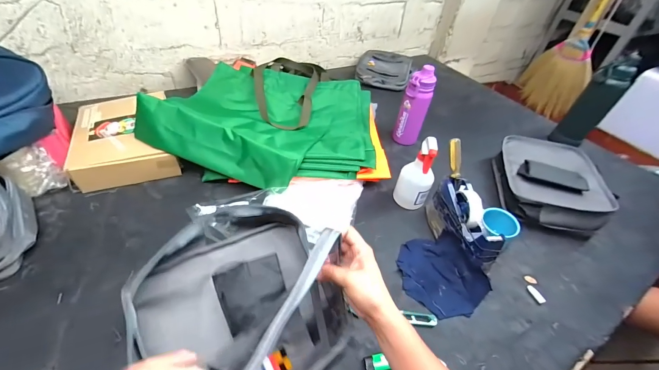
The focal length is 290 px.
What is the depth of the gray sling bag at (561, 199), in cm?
78.5
